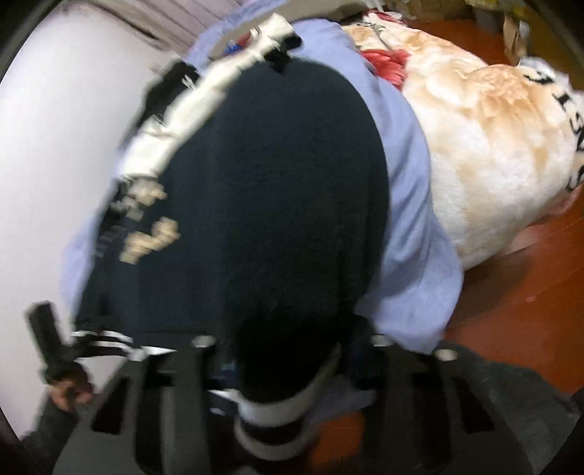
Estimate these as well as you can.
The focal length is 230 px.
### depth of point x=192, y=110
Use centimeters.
Roughly 34.5 cm.

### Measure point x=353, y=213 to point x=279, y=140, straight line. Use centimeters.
Roughly 3.9 cm.

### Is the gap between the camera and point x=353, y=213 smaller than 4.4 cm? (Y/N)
N.

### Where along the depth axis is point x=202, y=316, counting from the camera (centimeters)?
Roughly 12.6 cm.

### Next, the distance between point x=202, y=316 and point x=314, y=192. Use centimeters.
Roughly 10.3 cm.

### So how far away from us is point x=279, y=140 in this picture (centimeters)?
Roughly 7.7 cm.

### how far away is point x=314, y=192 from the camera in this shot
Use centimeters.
Roughly 7.6 cm.

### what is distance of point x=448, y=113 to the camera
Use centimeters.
Roughly 9.0 cm.

